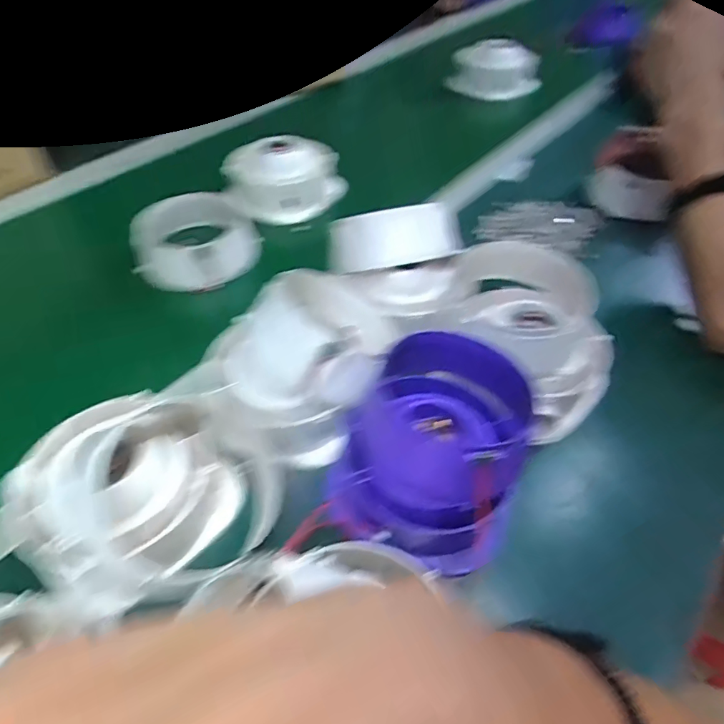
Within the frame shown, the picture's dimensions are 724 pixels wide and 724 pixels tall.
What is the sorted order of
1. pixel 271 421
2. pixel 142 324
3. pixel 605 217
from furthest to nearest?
pixel 142 324, pixel 605 217, pixel 271 421

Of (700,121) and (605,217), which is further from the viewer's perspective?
(605,217)

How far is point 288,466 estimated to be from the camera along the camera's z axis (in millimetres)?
387

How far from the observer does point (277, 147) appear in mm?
641

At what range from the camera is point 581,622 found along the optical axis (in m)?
0.98

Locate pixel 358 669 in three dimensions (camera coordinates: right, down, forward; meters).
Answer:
(-0.001, 0.062, 0.099)

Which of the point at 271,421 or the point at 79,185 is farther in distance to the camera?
the point at 79,185

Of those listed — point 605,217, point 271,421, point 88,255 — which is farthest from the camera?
point 88,255

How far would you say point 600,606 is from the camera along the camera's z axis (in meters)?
0.95

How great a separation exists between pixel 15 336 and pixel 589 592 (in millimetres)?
1102

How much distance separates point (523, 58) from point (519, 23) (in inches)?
17.61

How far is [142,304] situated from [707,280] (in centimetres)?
78.7

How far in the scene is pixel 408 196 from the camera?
3.589ft

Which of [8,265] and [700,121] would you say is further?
[8,265]

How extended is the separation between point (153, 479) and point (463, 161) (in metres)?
0.89

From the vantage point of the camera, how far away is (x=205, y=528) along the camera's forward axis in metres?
0.36

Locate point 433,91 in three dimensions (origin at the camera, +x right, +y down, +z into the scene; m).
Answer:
(0.152, -0.575, 1.046)

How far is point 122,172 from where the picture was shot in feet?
2.39

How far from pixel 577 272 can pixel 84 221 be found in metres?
0.70

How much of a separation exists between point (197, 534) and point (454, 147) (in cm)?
90.8

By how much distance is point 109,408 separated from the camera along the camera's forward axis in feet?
1.23

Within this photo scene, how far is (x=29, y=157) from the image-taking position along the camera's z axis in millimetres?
658

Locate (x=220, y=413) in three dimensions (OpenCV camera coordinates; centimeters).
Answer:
(-11.2, 4.1, 39.0)
